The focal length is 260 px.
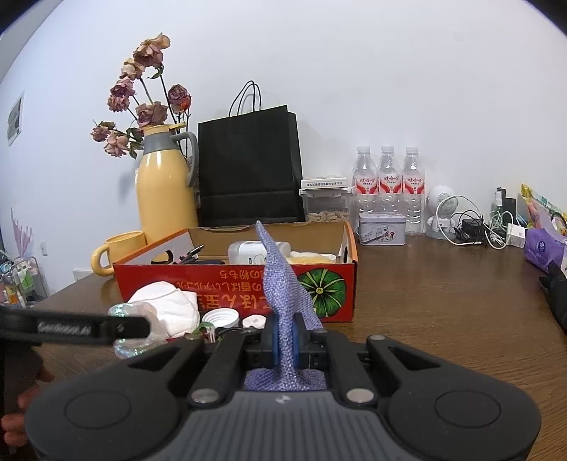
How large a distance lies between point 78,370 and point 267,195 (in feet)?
1.714

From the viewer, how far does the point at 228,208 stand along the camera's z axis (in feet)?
2.118

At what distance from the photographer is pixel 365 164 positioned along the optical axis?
60.3cm

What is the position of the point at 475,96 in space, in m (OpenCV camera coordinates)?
(0.539, -0.445, 0.488)

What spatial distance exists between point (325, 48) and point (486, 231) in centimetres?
64.1

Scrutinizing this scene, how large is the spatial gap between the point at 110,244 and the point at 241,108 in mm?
504

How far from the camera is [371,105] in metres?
0.583

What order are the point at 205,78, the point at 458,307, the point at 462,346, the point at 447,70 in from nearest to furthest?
1. the point at 462,346
2. the point at 458,307
3. the point at 447,70
4. the point at 205,78

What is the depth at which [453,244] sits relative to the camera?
516 millimetres

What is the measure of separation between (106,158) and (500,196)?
4.434 ft

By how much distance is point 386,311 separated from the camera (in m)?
0.295

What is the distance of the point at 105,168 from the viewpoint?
0.843m

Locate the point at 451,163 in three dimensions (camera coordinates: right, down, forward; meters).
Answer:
(0.452, -0.249, 0.575)

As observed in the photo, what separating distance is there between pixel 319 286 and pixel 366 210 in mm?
415

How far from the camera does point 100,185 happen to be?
87.3 cm

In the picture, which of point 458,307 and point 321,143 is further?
point 321,143

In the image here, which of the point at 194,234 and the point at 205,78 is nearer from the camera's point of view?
the point at 194,234

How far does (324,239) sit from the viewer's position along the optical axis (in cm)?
48.3

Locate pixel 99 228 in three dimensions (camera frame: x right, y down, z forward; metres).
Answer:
(-0.803, -0.118, 0.940)

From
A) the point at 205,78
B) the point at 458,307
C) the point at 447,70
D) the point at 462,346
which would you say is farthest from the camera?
the point at 205,78

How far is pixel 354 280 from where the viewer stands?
263mm

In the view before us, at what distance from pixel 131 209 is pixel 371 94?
0.892 metres

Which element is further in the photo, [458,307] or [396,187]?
[396,187]
